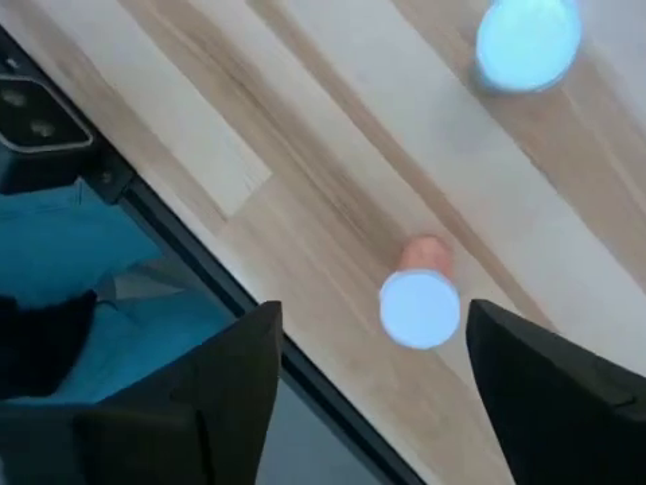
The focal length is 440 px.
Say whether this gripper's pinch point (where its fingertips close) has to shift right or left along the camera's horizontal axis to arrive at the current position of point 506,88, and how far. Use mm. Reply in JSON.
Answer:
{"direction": "right", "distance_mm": 37}

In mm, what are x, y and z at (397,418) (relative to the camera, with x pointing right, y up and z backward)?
(38, -90, -224)

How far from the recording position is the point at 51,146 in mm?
191

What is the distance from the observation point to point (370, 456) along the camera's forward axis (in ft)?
0.76

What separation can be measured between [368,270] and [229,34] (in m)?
0.12

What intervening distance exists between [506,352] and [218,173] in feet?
0.54

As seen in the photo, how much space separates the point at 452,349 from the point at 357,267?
0.06 metres

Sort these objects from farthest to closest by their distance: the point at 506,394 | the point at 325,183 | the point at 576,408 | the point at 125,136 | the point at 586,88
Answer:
the point at 125,136 > the point at 325,183 > the point at 586,88 > the point at 506,394 > the point at 576,408

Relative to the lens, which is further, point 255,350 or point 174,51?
point 174,51

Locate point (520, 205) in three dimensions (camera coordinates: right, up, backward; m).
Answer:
(0.083, 0.015, -0.182)

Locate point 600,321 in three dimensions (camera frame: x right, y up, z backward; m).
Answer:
(0.120, -0.034, -0.185)

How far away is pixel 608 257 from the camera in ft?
0.58

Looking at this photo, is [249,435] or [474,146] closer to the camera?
[249,435]

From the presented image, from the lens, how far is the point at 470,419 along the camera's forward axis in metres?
0.21

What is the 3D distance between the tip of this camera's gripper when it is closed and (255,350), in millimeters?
39

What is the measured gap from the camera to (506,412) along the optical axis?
8.5 centimetres

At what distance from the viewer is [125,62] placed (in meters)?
0.21

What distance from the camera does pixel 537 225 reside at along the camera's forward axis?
0.18 meters

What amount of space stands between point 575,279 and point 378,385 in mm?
105

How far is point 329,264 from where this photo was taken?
21.1 cm

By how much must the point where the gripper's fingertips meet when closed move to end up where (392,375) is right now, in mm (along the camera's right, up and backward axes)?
(21, -47, -110)

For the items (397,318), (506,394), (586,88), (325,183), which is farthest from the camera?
(325,183)

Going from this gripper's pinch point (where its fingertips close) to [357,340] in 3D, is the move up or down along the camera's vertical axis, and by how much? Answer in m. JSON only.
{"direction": "down", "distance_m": 0.029}

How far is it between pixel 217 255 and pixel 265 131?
0.07m

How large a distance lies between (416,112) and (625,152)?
82mm

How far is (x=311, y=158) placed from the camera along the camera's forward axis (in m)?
0.20

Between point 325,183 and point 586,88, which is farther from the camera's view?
point 325,183
